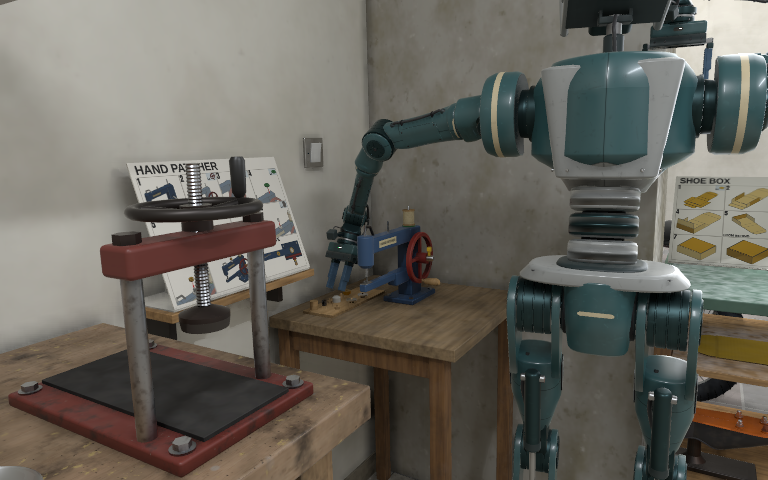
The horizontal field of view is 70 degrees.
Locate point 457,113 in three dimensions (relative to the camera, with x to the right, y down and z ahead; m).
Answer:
(0.160, -0.276, 1.201)

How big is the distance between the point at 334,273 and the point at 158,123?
64.6 cm

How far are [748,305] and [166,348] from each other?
50.88 inches

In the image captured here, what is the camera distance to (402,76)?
5.871 feet

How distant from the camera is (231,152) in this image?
1.355 meters

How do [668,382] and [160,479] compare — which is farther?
[668,382]

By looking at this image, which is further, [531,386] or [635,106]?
[531,386]

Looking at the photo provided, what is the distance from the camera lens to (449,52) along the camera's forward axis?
5.563 ft

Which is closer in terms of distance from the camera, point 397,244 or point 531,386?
point 531,386

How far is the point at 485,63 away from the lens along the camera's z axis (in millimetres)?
1644

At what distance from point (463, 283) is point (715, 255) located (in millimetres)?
773

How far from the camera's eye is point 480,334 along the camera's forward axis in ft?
4.424

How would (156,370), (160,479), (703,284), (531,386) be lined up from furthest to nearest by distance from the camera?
(703,284) → (531,386) → (156,370) → (160,479)

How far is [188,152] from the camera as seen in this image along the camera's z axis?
124.4 centimetres

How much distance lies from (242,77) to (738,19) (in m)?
6.660

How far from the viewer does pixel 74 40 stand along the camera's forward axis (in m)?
1.008

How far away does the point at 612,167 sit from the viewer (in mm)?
1005

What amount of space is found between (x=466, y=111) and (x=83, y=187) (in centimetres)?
78.2

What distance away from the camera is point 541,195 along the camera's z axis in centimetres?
162.1

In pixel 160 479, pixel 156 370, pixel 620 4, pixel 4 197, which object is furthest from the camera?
pixel 620 4

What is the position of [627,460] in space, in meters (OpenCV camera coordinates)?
(0.715, 0.647, 1.615)

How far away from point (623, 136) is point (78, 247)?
1.023 m

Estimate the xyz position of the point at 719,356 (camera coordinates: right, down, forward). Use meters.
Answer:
(0.912, 0.317, 1.496)
